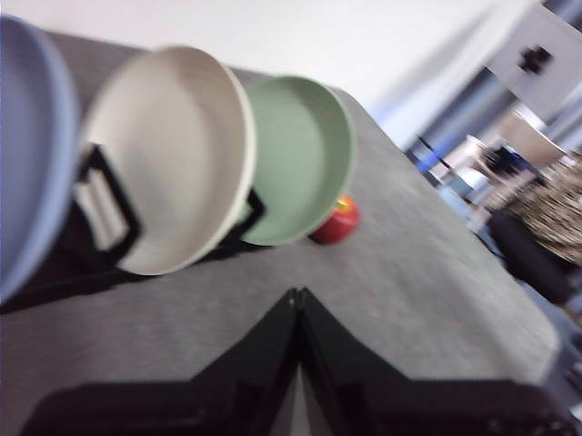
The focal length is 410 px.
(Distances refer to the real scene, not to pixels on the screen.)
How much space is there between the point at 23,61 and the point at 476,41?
1.24 m

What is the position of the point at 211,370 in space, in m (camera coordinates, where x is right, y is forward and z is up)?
(-0.017, 0.084, -0.031)

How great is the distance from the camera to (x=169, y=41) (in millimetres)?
703

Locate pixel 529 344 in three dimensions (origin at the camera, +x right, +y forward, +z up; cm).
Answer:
(40.9, 73.3, -22.3)

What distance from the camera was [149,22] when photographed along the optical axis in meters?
0.66

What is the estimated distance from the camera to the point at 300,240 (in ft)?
1.88

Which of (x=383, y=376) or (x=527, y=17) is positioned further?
(x=527, y=17)

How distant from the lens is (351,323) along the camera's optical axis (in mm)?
518

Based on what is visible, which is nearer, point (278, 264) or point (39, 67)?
point (39, 67)

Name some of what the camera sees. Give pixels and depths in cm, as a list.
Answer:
- yellow plate [167, 160]: 38.6 cm

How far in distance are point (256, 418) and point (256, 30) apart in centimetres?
81.9

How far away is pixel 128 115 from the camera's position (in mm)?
401

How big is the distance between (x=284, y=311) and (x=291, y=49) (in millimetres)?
855

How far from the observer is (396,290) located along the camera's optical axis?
2.038ft

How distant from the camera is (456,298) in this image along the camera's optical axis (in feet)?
2.30

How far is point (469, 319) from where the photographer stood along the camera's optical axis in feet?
2.23

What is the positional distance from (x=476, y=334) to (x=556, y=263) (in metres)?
1.74

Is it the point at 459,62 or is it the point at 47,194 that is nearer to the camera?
the point at 47,194
